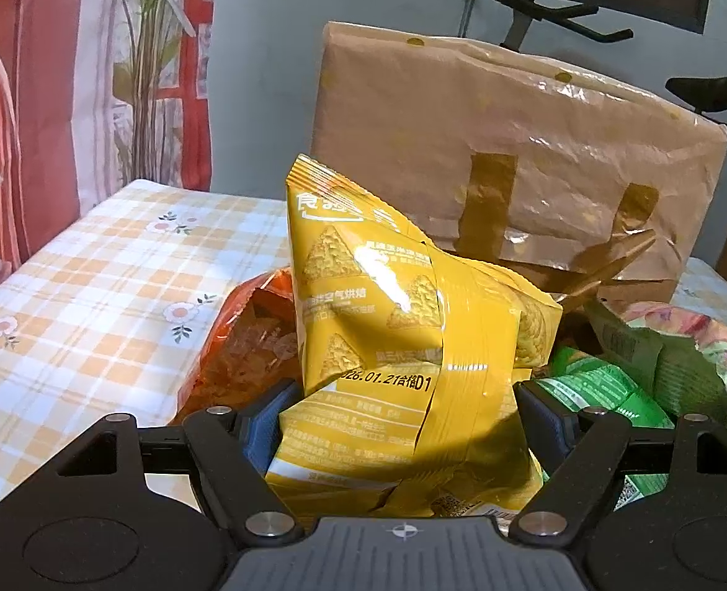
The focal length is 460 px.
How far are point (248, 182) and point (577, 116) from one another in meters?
1.138

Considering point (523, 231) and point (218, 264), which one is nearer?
point (523, 231)

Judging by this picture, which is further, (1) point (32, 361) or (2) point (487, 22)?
(2) point (487, 22)

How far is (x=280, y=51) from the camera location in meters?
1.116

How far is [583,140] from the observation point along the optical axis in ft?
0.786

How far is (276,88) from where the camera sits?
117.0 cm

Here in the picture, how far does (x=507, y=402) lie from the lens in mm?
118

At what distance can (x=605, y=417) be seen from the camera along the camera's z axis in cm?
8.8

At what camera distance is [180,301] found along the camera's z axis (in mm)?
359

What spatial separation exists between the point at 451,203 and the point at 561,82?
98 mm

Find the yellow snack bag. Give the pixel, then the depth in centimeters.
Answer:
(410, 348), 11.3 centimeters

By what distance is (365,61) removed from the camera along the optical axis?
22.5cm

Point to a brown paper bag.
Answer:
[516, 155]

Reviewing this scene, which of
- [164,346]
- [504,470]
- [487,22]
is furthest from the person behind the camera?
[487,22]

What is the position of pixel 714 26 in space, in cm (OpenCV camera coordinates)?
(103.9, -80.6, 90.2)

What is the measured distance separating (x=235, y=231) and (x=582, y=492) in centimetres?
46.5

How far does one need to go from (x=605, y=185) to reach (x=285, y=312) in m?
0.206

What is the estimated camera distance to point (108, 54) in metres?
0.479

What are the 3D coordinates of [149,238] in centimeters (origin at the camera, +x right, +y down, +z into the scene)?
(-22.7, -5.7, 44.7)
